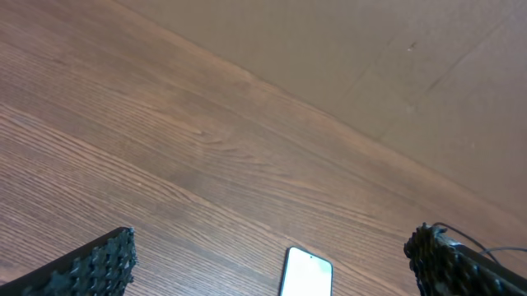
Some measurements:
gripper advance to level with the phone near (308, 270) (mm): 197
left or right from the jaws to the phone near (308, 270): right
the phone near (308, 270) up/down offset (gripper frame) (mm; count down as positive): 254
